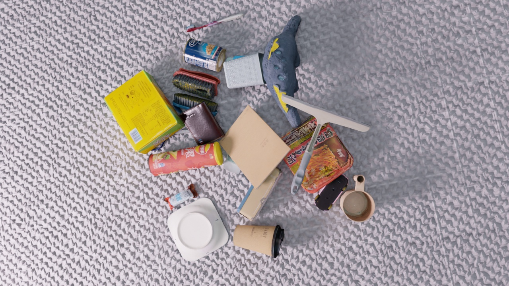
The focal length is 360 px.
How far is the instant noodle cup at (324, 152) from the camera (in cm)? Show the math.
Opposite edges: (297, 127), (333, 180)
True span across the view ≈ 18.4 cm
Apparent span = √((333 − 297)² + (180 − 127)²) = 64 px
Depth = focal length × true span ÷ apparent span = 360 × 18.4 ÷ 64 = 103.5 cm
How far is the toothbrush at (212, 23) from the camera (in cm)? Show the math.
Opposite edges: (186, 30), (243, 15)
True span across the view ≈ 18.5 cm
Apparent span = √((243 − 186)² + (30 − 15)²) = 59 px
Depth = focal length × true span ÷ apparent span = 360 × 18.5 ÷ 59 = 112.9 cm
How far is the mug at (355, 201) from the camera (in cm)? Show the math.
Opposite edges: (357, 175), (357, 222)
True span across the view ≈ 13.0 cm
Apparent span = 222 − 175 = 47 px
Depth = focal length × true span ÷ apparent span = 360 × 13.0 ÷ 47 = 99.6 cm
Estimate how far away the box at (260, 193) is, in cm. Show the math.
Opposite edges: (277, 167), (246, 218)
True span across the view ≈ 17.0 cm
Apparent span = √((277 − 246)² + (218 − 167)²) = 60 px
Depth = focal length × true span ÷ apparent span = 360 × 17.0 ÷ 60 = 102.0 cm
